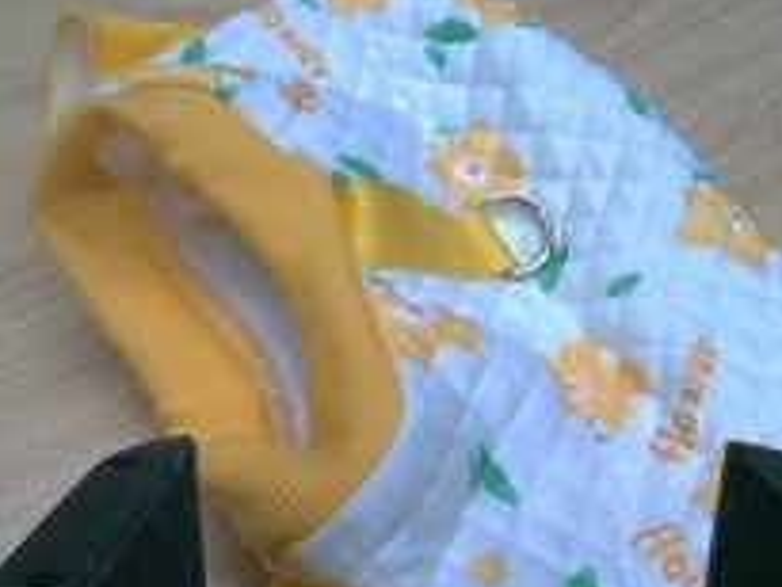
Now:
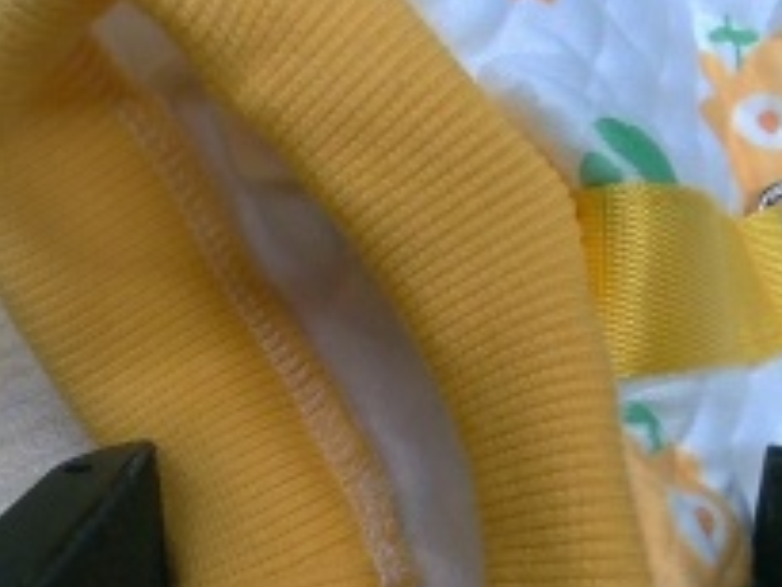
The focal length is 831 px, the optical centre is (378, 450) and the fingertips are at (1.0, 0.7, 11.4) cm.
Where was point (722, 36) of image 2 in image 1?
[440, 131]
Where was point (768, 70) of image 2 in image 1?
[468, 145]
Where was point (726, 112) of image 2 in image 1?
[449, 169]
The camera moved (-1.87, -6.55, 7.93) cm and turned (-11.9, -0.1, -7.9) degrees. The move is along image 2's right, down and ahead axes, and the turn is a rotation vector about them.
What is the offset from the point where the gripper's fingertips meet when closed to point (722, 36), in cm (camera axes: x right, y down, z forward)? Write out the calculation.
In image 1: (440, 131)
Lens distortion: small
Without the rotation = (440, 131) rotated by (11.9, 0.1, 7.9) degrees = (509, -73)
Disparity in x = 509 - 722 = -213 px
Pixels from centre = 509 - 378 = 131 px
Depth = (focal length * move right - pixels from centre * move ahead) / disparity = (831 * (-1.87) - 131 * 7.93) / (-213) = (-1553.97 - 1038.83) / (-213) = -2592.8 / (-213) = 12.2 cm
Right of the camera = (x - centre x) * depth / focal length = (722 - 378) * 12.2 / 831 = 5.1 cm
Down from the camera = (y - centre y) * depth / focal length = (36 - 450) * 12.2 / 831 = -6.1 cm
From the fingertips = (right, down, depth) - fingertips = (5.1, -6.1, 12.2) - (1.0, 0.7, 11.4) = (4.1, -6.8, 0.8) cm
Would the fingertips close on that exact spot? no
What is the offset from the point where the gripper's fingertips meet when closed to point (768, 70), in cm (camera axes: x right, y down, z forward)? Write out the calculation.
In image 1: (468, 145)
Lens distortion: small
Without the rotation = (468, 145) rotated by (11.9, 0.1, 7.9) degrees = (537, -52)
Disparity in x = 537 - 768 = -231 px
Pixels from centre = 537 - 378 = 159 px
Depth = (focal length * move right - pixels from centre * move ahead) / disparity = (831 * (-1.87) - 159 * 7.93) / (-231) = (-1553.97 - 1260.87) / (-231) = -2814.84 / (-231) = 12.2 cm
Right of the camera = (x - centre x) * depth / focal length = (768 - 378) * 12.2 / 831 = 5.7 cm
Down from the camera = (y - centre y) * depth / focal length = (70 - 450) * 12.2 / 831 = -5.6 cm
From the fingertips = (right, down, depth) - fingertips = (5.7, -5.6, 12.2) - (1.0, 0.7, 11.4) = (4.7, -6.3, 0.8) cm
Would the fingertips close on that exact spot? no
